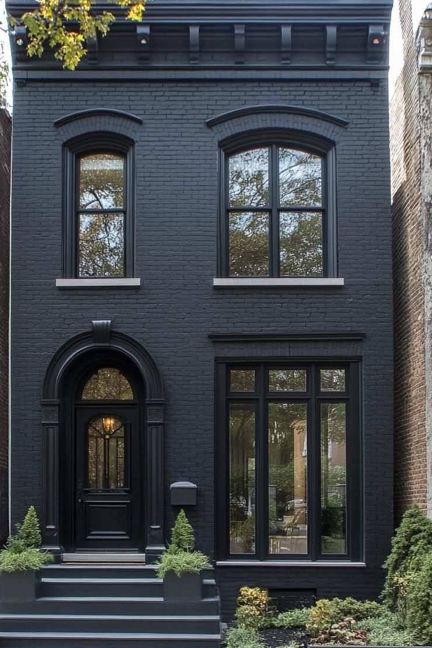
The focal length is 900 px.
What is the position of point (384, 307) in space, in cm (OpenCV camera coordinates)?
(251, -25, 1337)

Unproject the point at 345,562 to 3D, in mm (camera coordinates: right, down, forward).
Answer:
(1872, 3452, 13012)

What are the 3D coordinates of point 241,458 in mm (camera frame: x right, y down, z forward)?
(379, 2001, 13336)

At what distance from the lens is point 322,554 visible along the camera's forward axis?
1311 cm

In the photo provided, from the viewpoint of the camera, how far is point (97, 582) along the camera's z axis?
1190cm

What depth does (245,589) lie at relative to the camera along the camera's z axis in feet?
39.4

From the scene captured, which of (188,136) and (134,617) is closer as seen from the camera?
(134,617)

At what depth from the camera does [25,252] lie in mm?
13396

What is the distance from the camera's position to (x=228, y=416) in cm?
1338

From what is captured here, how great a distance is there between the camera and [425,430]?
12.6 m

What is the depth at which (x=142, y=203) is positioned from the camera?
44.2 feet

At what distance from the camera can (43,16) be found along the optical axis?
12.5 metres

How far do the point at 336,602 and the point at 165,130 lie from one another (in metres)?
7.23

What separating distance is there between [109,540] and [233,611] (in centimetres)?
208

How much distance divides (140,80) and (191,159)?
57.6 inches

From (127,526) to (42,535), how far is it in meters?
1.27

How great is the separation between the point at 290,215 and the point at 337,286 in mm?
1314

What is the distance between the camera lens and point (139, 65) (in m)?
13.7

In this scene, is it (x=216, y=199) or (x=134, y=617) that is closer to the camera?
(x=134, y=617)

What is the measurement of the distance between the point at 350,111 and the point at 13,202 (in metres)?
5.31

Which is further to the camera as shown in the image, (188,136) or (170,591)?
(188,136)
